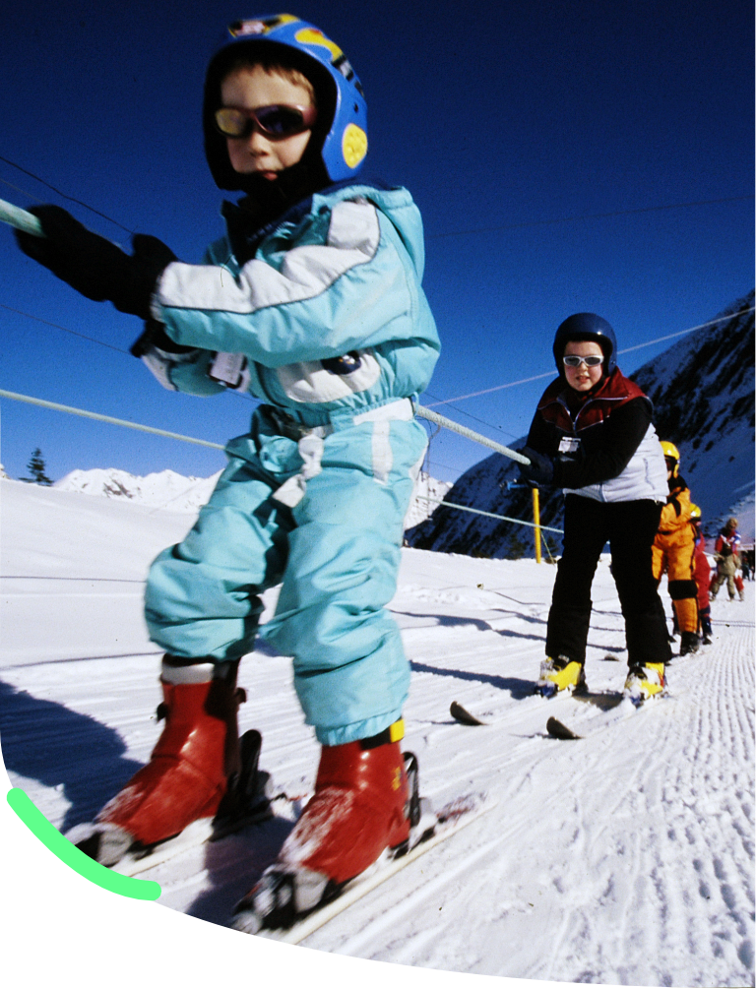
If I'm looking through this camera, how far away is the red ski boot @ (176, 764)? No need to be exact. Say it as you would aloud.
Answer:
Ninety-three centimetres.
